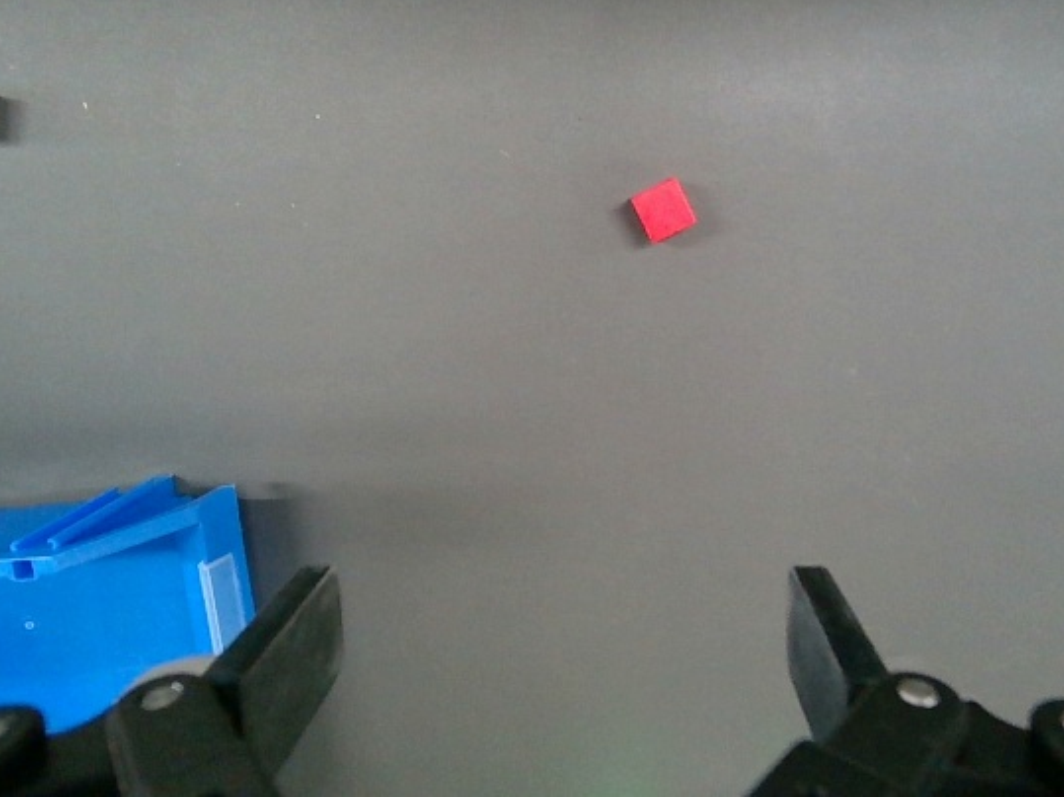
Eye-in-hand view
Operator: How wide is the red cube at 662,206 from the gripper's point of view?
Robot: 3.5 centimetres
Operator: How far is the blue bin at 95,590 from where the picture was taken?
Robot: 63.3 centimetres
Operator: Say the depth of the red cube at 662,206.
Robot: 54.5 centimetres
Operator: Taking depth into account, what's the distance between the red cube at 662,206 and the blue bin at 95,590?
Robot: 56.6 centimetres
